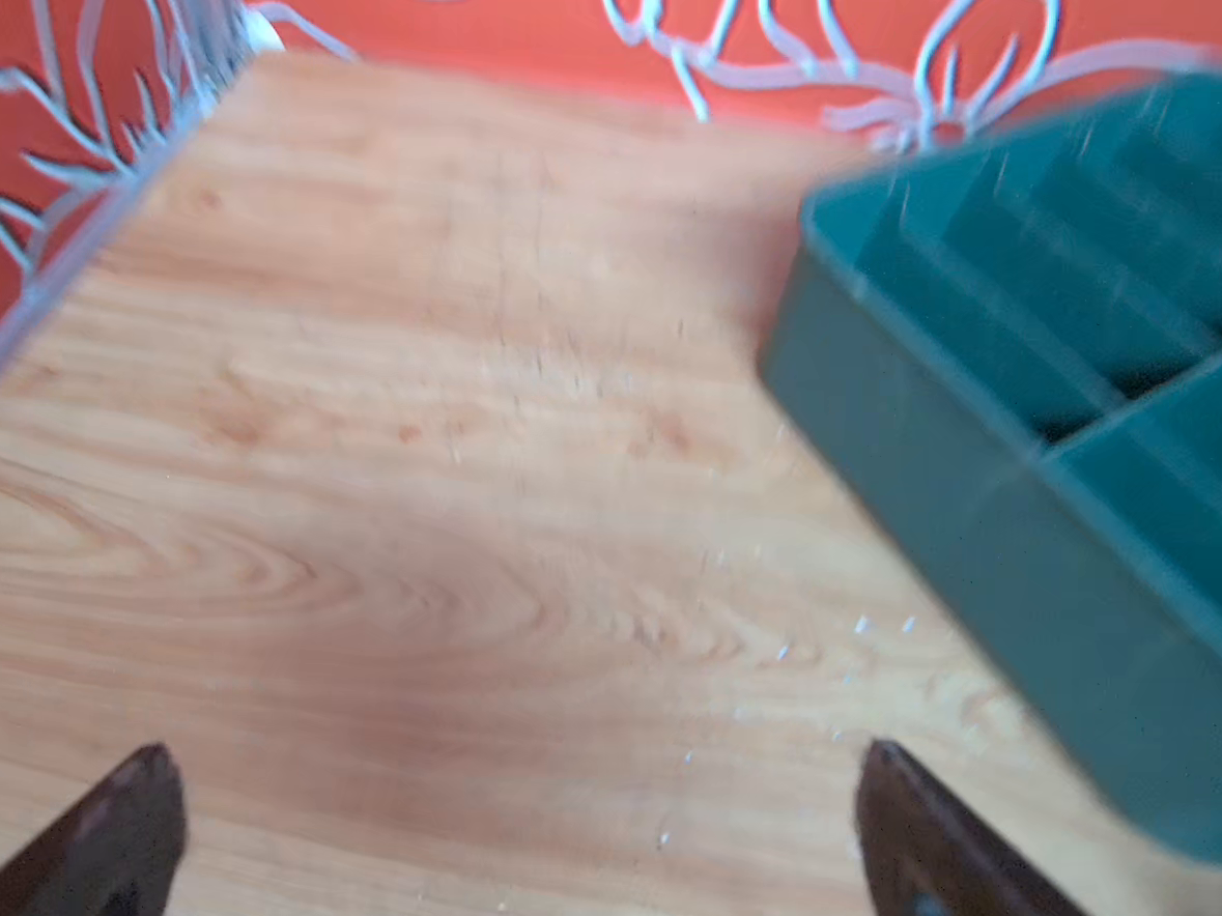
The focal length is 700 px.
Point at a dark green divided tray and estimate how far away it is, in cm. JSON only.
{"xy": [1013, 536], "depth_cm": 22.1}
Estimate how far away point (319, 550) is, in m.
0.263
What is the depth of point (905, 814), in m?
0.083
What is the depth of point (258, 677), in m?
0.235
